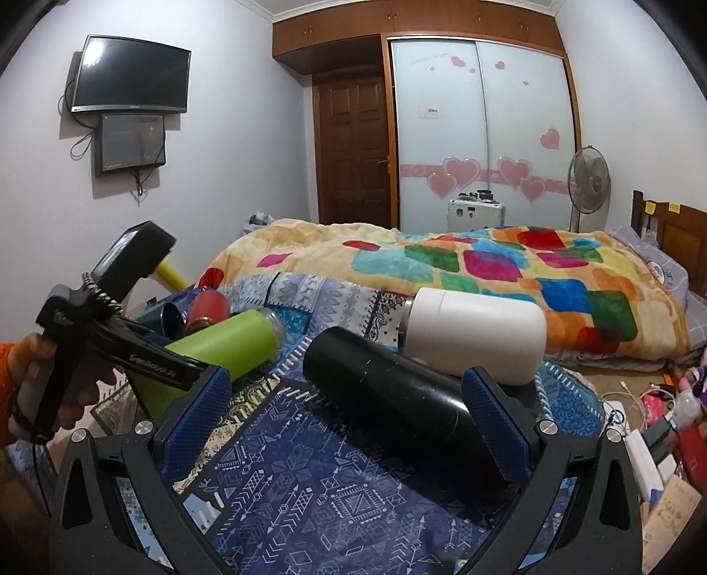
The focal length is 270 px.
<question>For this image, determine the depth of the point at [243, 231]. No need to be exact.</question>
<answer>1.8 meters</answer>
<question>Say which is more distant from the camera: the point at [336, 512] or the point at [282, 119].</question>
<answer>the point at [282, 119]</answer>
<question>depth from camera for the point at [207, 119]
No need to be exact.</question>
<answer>1.3 meters</answer>
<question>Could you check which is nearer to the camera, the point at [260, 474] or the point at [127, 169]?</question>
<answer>the point at [260, 474]</answer>
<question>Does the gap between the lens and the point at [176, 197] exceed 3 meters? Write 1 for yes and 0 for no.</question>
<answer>0</answer>
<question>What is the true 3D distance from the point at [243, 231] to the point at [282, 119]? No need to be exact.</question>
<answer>1.2 meters</answer>
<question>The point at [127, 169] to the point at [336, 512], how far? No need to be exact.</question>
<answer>1.4 meters</answer>
